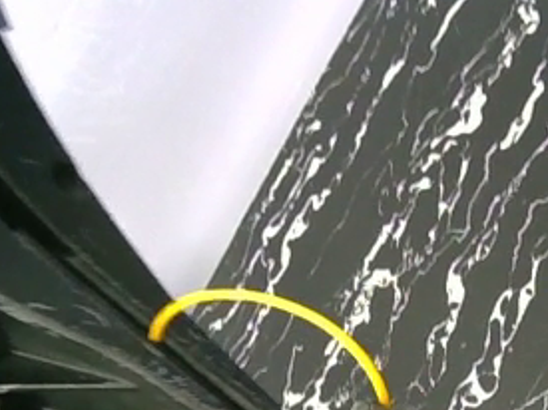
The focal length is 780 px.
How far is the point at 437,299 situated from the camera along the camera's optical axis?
52.7cm

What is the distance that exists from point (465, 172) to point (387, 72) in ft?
0.549

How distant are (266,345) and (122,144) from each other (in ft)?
0.850

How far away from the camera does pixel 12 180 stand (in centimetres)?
18.3

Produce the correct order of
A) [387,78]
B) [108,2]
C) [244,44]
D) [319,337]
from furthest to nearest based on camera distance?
1. [244,44]
2. [108,2]
3. [387,78]
4. [319,337]

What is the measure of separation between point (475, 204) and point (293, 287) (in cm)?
20.0

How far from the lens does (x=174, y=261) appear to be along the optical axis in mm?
862

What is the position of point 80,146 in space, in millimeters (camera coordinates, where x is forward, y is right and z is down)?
(791, -180, -53)

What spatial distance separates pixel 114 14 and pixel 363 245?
327 mm

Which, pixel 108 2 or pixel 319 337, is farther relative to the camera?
pixel 108 2

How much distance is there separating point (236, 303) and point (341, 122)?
0.640ft

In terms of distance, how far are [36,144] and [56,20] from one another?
0.594m

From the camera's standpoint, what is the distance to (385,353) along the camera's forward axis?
0.547 metres

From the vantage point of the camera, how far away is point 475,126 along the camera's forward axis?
570 millimetres

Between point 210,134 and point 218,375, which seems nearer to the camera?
point 218,375

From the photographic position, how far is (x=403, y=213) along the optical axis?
1.954ft

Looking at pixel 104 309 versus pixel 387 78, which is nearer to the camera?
pixel 104 309

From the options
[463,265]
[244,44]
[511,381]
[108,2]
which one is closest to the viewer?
[511,381]

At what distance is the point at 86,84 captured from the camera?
2.547 feet

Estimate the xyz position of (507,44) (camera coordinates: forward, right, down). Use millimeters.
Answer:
(579, 173, -119)

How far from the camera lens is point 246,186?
2.704 feet

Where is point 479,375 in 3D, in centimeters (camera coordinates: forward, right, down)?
(46.8, 12.8, 10.6)

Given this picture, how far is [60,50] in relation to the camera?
759mm
